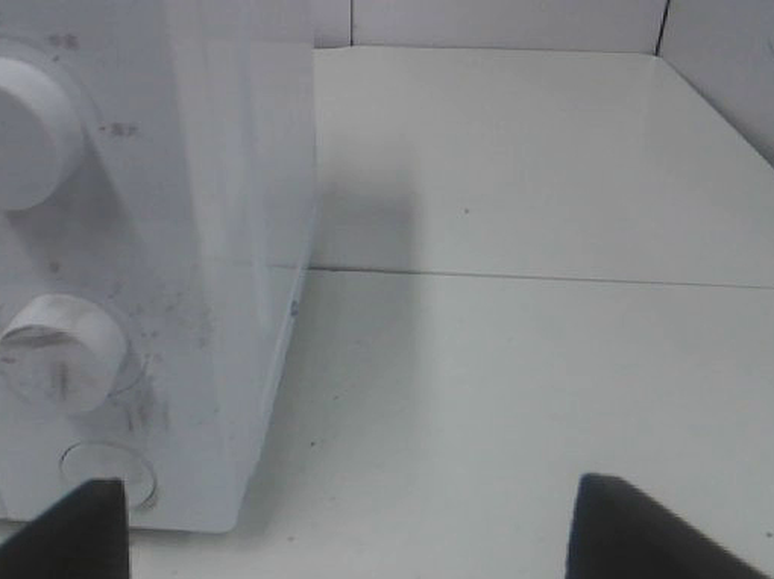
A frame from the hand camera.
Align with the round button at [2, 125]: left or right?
left
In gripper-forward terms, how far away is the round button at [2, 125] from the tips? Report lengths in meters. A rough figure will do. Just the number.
0.10
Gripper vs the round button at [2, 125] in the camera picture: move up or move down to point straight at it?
up
